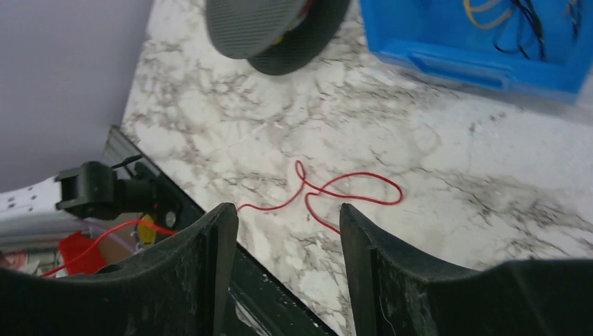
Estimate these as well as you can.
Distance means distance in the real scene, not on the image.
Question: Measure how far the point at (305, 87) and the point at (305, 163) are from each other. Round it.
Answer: ~4 inches

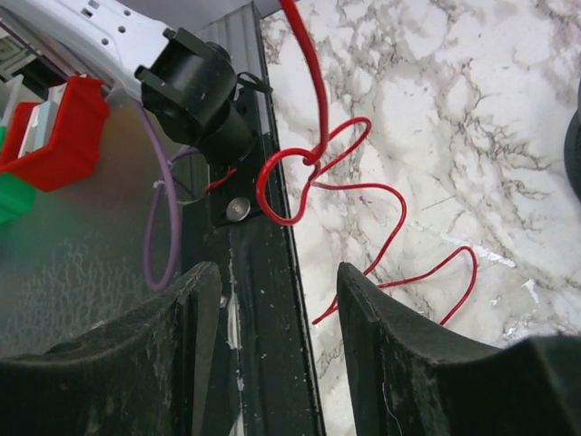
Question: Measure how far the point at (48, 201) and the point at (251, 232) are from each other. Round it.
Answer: ~15 inches

